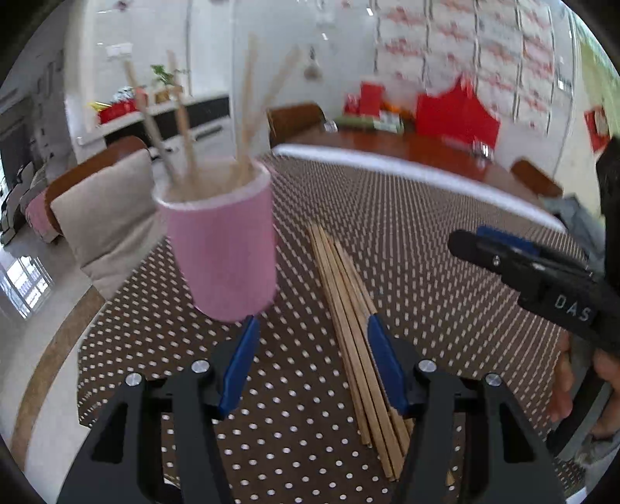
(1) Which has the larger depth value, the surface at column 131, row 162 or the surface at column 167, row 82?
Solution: I'd go with the surface at column 167, row 82.
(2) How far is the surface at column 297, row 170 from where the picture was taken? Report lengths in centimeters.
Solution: Roughly 43.6 centimetres.
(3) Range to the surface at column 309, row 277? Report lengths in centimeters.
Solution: The camera is 23.4 centimetres from the surface at column 309, row 277.
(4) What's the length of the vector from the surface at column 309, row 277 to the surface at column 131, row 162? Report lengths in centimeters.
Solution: Best guess: 75.2 centimetres.
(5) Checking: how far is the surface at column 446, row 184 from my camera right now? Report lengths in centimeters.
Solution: About 44.3 centimetres from the camera.
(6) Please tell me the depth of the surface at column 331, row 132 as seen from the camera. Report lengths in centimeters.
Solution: It's 72.6 centimetres away.
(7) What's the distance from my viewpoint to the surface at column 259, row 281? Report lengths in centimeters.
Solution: 17.7 centimetres.
